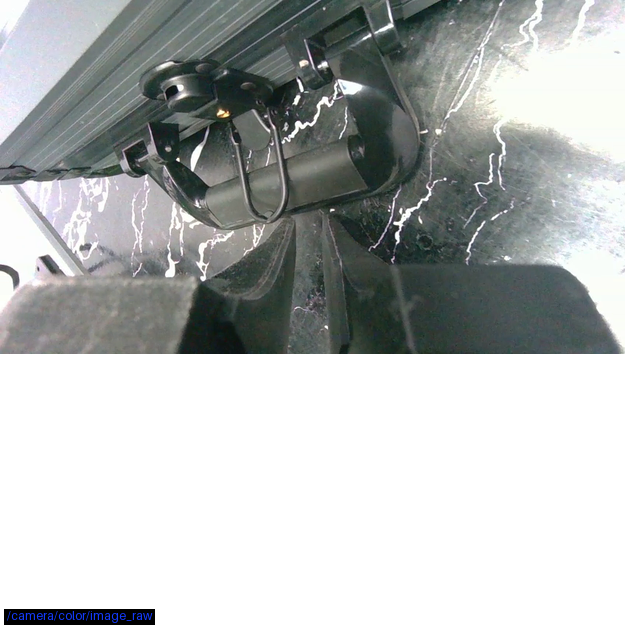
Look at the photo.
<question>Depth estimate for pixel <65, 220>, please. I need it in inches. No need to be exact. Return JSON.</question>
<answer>{"answer_in": 13}</answer>
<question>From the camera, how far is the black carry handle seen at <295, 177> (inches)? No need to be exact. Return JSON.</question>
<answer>{"answer_in": 5}</answer>
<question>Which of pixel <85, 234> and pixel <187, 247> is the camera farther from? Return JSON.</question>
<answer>{"answer": "pixel <85, 234>"}</answer>
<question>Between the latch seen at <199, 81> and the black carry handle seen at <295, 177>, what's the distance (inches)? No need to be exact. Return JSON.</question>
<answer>{"answer_in": 2}</answer>
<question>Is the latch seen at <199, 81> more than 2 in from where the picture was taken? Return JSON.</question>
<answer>{"answer": true}</answer>
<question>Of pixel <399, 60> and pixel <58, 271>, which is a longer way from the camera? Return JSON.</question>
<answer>{"answer": "pixel <58, 271>"}</answer>
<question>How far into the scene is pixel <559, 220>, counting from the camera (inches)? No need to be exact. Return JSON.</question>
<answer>{"answer_in": 4}</answer>
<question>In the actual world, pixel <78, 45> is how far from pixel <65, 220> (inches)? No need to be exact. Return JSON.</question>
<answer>{"answer_in": 12}</answer>
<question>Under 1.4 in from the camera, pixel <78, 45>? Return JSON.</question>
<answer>{"answer": false}</answer>
